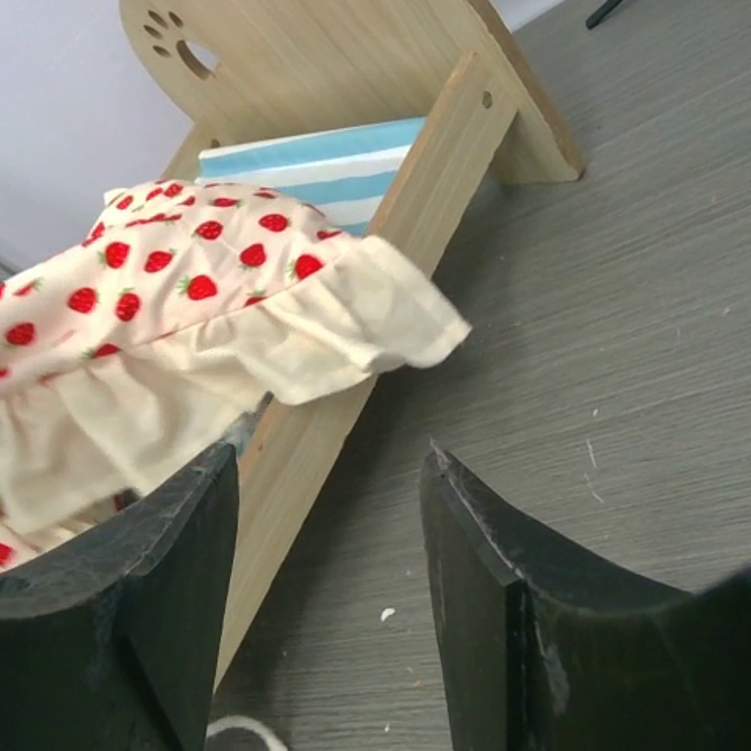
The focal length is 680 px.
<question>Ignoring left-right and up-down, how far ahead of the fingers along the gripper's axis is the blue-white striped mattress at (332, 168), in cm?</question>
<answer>Estimated 37.4 cm.</answer>
